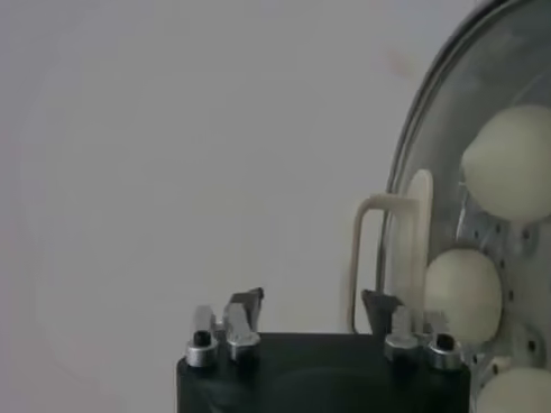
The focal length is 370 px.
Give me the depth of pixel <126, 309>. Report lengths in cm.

51.4 cm

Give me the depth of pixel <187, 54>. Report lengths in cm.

58.3 cm

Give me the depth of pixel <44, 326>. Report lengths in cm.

51.7 cm

